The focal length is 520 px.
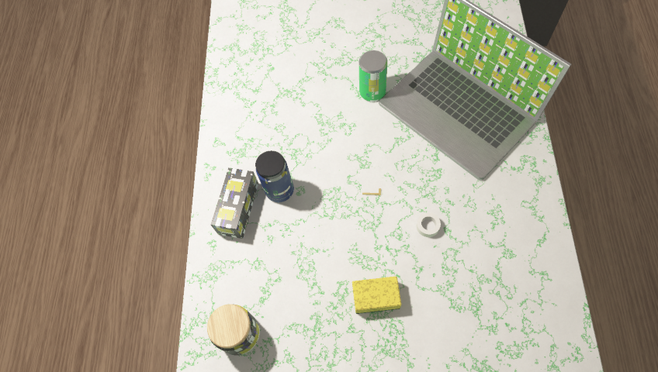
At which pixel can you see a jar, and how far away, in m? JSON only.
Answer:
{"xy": [275, 176], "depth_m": 1.076}

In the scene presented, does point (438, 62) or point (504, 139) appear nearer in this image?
point (504, 139)

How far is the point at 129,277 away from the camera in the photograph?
1992 mm

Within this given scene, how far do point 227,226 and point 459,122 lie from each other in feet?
1.93

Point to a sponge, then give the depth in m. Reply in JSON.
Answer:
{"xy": [376, 294], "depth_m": 1.055}

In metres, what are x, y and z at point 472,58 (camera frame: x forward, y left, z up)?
(1.243, -0.342, 0.303)

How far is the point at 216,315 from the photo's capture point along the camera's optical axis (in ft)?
3.29

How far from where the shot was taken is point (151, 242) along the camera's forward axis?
2.04 m

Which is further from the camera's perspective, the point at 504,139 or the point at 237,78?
the point at 237,78

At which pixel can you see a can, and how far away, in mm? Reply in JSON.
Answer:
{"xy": [372, 75], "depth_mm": 1191}

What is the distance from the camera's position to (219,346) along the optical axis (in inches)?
38.52

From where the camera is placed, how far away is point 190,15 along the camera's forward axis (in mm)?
2520

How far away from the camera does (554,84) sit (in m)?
1.12

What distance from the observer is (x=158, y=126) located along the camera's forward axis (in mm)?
2268

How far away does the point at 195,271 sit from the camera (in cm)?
114.0

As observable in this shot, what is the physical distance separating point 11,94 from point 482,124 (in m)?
2.17

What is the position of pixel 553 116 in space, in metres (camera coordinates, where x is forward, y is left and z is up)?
(2.162, -0.927, 0.287)

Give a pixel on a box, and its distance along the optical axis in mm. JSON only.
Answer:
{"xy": [235, 203], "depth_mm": 1133}

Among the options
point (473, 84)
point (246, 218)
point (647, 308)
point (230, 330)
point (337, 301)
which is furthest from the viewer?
point (647, 308)

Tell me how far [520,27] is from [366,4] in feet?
1.34

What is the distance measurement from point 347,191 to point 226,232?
0.28 m
